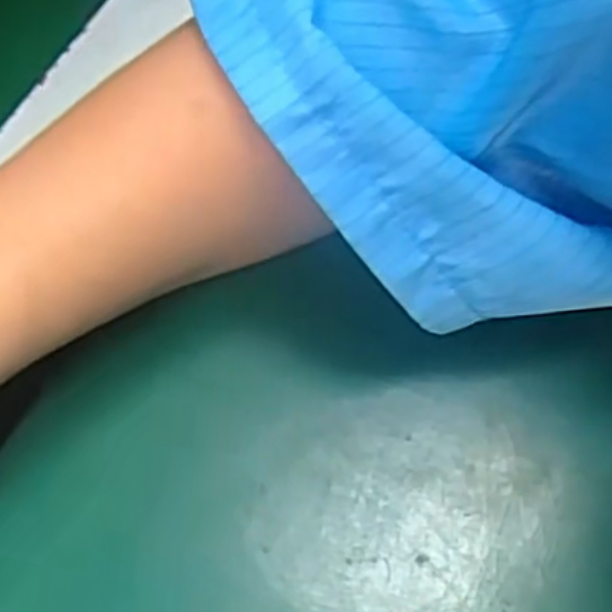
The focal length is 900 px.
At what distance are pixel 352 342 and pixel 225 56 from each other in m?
0.096

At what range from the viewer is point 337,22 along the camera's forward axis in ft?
0.778

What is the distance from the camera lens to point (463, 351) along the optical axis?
0.279m

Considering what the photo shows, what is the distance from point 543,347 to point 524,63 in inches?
3.53

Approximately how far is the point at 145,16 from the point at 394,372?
0.568ft

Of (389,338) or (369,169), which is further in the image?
(389,338)

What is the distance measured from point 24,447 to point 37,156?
87mm

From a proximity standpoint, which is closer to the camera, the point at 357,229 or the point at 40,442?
the point at 357,229

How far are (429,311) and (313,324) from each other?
0.148 ft

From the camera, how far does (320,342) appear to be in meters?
0.280

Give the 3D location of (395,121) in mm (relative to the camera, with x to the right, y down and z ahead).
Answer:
(21, -44, 224)

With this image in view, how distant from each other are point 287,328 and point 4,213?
96 millimetres

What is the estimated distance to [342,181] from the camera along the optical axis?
0.228 metres

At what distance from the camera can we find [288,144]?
0.743 ft

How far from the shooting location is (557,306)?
25.5 centimetres

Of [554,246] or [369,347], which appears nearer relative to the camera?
[554,246]

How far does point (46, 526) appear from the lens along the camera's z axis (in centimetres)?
25.8

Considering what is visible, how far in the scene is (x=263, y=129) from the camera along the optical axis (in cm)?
22.7

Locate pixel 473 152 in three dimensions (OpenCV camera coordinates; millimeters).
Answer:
(44, -40, 248)

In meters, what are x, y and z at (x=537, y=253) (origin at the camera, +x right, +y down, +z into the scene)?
(0.059, -0.013, 0.240)

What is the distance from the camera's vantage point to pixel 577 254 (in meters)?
0.244
